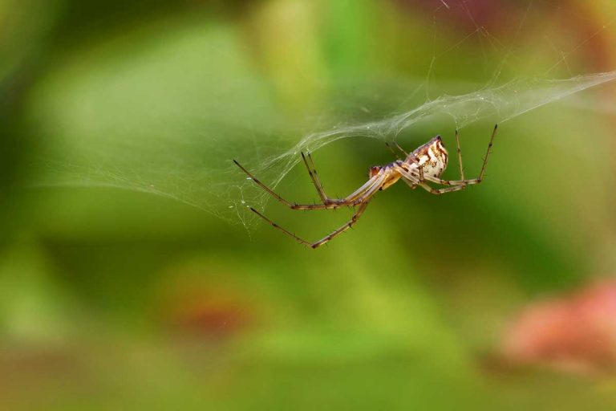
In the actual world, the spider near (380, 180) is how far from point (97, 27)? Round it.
2 cm
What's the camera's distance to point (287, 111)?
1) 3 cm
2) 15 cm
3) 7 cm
3)
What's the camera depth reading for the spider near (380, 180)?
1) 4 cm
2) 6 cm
2)
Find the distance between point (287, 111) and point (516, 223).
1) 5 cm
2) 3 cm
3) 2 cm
3)
